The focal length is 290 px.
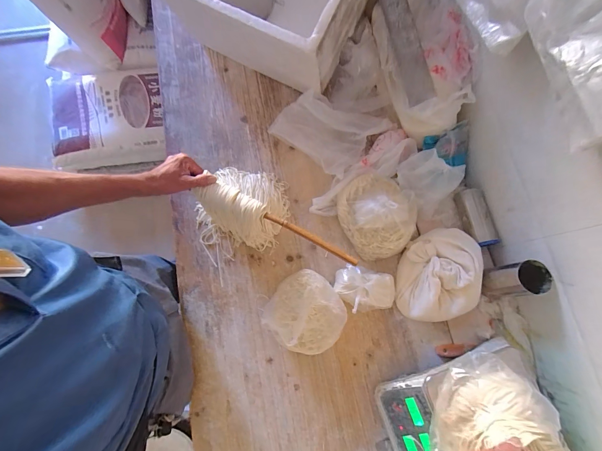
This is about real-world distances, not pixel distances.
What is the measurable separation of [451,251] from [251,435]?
61.8cm

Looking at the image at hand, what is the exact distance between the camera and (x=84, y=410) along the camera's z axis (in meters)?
0.251

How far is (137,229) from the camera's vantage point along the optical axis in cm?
150.6

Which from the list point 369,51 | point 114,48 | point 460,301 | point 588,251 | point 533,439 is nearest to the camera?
point 533,439

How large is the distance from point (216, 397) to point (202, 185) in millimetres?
486

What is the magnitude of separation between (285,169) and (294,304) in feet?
1.220

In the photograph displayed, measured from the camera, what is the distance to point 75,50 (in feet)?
4.476

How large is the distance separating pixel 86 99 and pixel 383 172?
1372mm

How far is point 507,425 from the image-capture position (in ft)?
1.579

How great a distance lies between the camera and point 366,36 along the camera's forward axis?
2.629ft

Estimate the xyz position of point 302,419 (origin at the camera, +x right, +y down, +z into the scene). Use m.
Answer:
(0.004, 0.442, 0.655)

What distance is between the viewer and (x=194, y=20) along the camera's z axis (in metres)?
0.724

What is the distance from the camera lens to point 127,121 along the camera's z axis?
1324mm

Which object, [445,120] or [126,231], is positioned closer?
[445,120]

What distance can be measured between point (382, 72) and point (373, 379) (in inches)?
32.67

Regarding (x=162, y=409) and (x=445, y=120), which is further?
(x=445, y=120)

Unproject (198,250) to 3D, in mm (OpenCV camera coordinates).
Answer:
(-265, 65, 745)

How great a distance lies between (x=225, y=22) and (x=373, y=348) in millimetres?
834

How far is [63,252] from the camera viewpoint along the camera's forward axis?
1.200 ft

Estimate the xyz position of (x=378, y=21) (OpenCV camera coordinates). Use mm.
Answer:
(217, -570, 803)

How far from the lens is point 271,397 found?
2.187ft

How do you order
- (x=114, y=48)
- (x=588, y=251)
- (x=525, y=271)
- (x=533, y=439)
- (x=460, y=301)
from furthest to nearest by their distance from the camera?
(x=114, y=48) > (x=460, y=301) > (x=525, y=271) > (x=588, y=251) > (x=533, y=439)

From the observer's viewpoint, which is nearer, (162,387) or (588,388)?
(162,387)
